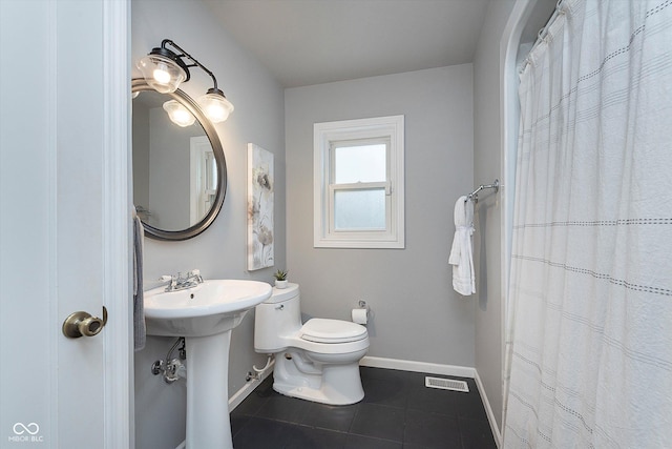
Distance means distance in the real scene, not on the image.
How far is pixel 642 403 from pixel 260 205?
1.97 metres

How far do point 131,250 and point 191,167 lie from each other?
832mm

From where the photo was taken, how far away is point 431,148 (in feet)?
7.33

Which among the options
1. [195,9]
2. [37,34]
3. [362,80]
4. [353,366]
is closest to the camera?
[37,34]

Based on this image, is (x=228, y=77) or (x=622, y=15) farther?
(x=228, y=77)

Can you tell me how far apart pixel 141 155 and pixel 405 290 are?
78.1 inches

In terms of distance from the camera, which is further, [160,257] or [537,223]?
[160,257]

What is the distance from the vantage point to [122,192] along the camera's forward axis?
0.74 meters

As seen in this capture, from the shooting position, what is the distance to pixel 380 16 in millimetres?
1677

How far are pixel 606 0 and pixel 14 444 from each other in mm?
1660

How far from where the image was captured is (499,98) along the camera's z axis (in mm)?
1385

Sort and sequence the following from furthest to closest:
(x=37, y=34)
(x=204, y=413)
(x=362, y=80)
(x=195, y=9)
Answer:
(x=362, y=80) > (x=195, y=9) > (x=204, y=413) > (x=37, y=34)

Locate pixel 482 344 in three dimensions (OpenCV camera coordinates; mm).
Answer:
(988, 808, 1850)

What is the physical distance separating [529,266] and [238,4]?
2.01 m

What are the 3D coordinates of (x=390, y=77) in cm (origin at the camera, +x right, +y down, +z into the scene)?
(46, -124, 231)

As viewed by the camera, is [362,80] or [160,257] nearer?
[160,257]

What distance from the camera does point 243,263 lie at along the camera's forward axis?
74.1 inches

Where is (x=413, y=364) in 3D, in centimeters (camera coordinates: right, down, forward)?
(63, 114, 224)

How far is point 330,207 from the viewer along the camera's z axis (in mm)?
2498

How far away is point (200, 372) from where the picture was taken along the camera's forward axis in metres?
1.25

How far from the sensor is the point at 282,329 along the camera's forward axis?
1.91 meters

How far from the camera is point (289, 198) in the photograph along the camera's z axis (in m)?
2.53

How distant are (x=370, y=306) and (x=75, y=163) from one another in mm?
2087
